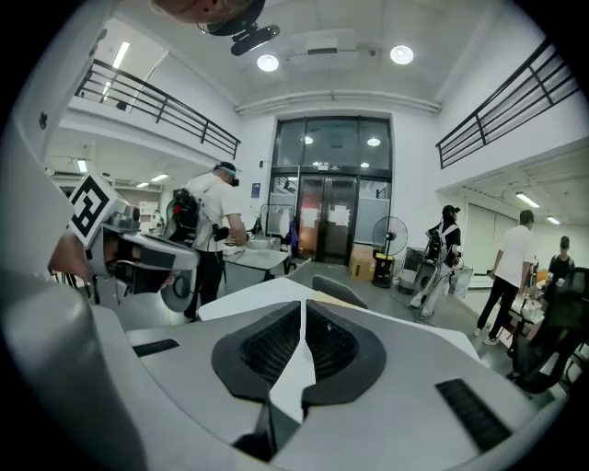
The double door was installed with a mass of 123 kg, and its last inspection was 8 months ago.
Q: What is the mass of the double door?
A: The double door has a mass of 123 kg.
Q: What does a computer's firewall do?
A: Filters network traffic to block unwanted connections.
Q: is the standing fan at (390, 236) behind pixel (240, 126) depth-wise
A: nope
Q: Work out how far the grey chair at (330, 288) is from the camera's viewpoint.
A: 0.82 metres
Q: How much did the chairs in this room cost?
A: The photo can't show that.
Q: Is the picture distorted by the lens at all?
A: Yes, strong fisheye distortion with dark corners.
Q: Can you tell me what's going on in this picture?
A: A wide fisheye view past a gripper shows a bright two-level indoor workspace where several people are standing around, some of them wearing backpacks.
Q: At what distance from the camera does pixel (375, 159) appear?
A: 3.21 metres
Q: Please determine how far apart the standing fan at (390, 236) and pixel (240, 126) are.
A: 5.59 metres
